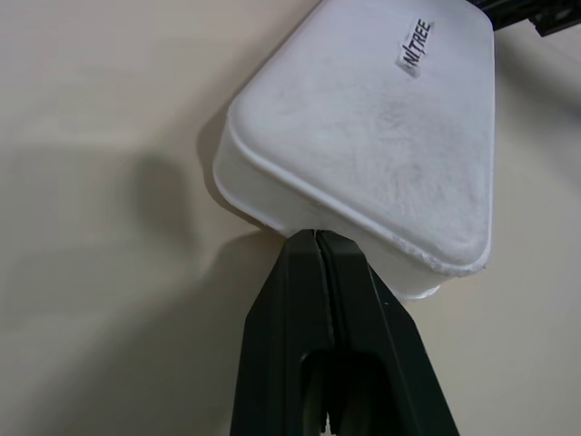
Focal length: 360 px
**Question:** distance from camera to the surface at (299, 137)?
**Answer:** 9.1 centimeters.

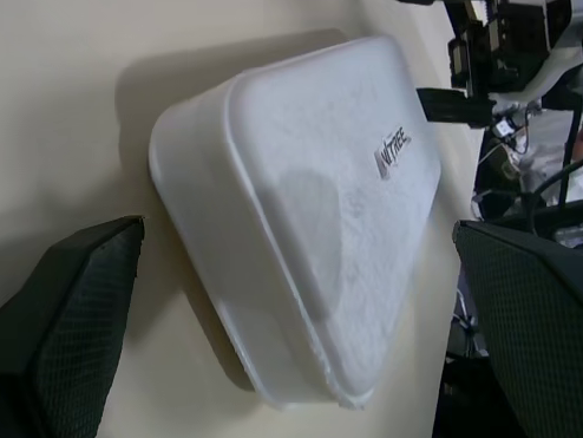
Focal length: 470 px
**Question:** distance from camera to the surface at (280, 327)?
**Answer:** 10.1 centimeters.

